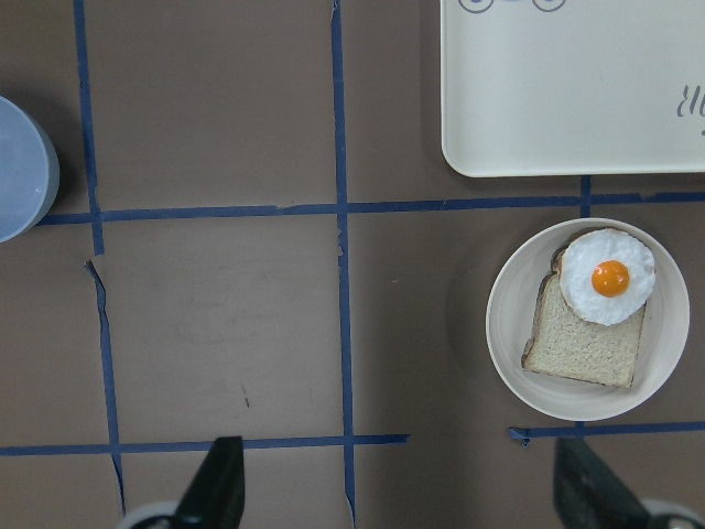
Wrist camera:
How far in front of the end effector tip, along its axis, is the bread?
33.9 centimeters.
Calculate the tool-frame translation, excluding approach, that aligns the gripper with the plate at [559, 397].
Right 19.4 centimeters, then down 11.3 centimeters.
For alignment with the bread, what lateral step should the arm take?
Right 19.9 centimeters.
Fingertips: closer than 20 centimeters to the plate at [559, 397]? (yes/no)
No.
